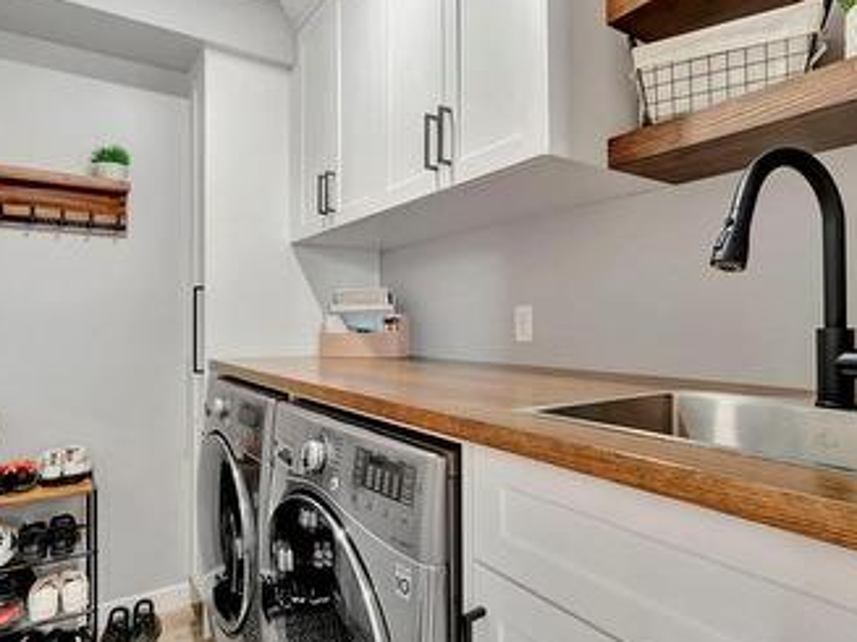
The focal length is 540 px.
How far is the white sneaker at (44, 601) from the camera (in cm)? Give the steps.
Opposite edges: (44, 575), (44, 621)
Physical span across the line of sight ~ 15.3 cm
Span in the image = 621 - 575 = 46 px
Depth = focal length * physical span / span in the image = 540 * 15.3 / 46 = 179.6 cm
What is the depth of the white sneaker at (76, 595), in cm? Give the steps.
Opposite edges: (72, 569), (73, 614)
Physical span across the line of sight ~ 15.6 cm
Span in the image = sqrt((73 - 72)**2 + (614 - 569)**2) = 45 px
Depth = focal length * physical span / span in the image = 540 * 15.6 / 45 = 187.2 cm
